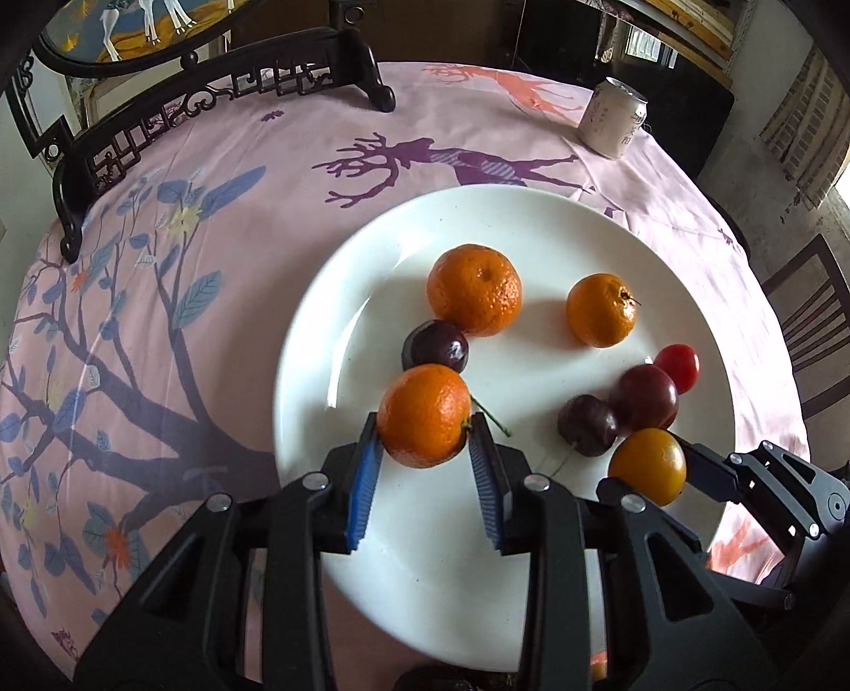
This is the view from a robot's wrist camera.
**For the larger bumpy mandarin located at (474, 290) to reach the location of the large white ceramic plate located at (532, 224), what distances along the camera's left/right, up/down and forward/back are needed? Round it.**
5 cm to the right, 5 cm up, 5 cm forward

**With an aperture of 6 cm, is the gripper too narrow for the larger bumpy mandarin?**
no

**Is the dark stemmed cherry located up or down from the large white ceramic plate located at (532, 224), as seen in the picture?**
down

